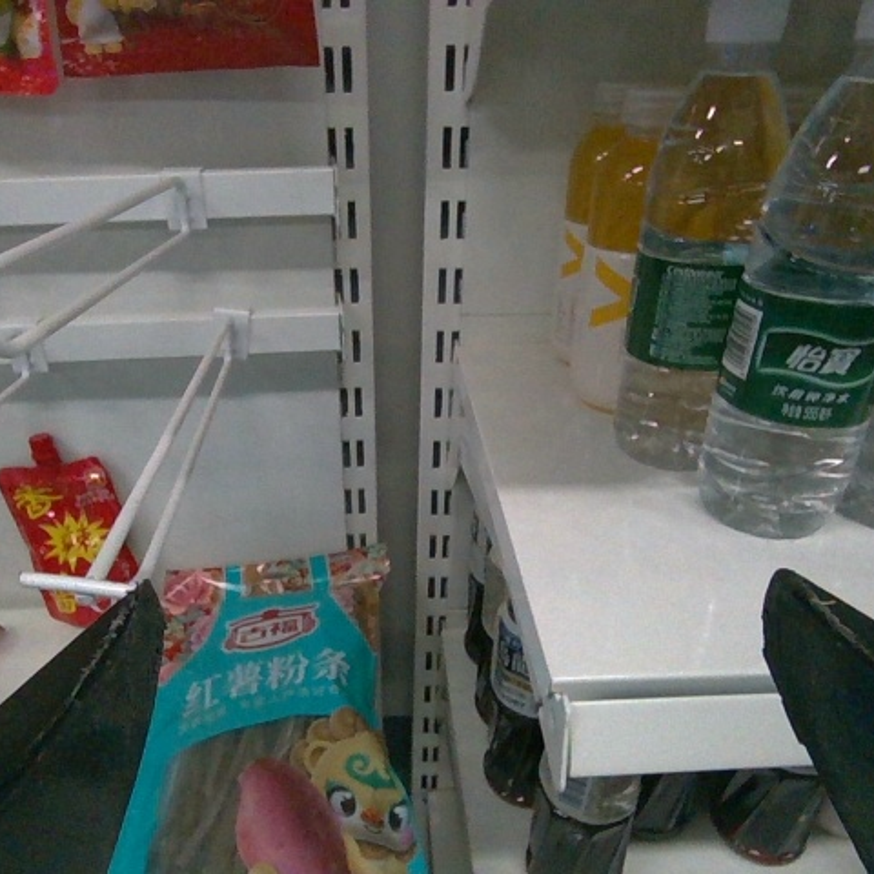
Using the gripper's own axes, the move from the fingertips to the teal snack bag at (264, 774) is 3.5 in to the left, 13.1 in down and 8.5 in forward.
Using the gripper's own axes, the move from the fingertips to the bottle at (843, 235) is 6.5 in to the right, 0.1 in up and 8.2 in forward.
